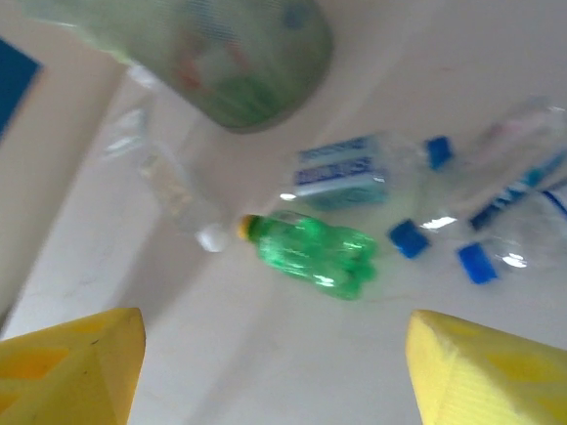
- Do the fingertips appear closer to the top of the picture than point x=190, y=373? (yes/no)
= yes
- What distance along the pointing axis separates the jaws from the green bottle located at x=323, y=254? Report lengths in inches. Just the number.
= 7.9
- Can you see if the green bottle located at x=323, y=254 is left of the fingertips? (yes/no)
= no
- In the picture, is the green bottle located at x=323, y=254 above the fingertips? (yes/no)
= yes
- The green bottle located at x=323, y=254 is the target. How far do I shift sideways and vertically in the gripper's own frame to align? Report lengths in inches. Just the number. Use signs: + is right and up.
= (1.7, -4.9)
